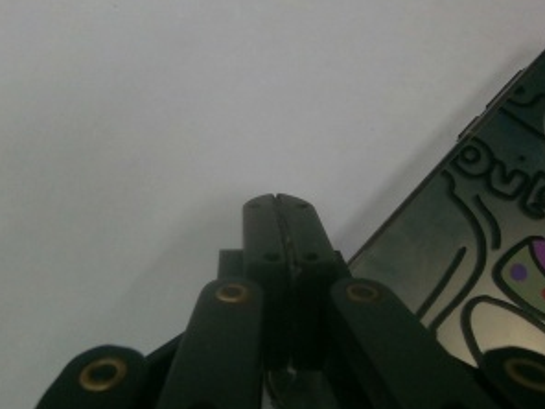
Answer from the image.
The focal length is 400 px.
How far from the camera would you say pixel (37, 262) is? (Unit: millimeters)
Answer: around 105mm
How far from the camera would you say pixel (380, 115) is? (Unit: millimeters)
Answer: around 139mm
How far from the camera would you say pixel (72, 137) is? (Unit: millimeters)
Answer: around 122mm
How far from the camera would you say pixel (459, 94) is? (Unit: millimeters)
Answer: around 147mm
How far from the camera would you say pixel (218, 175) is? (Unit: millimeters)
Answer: around 122mm
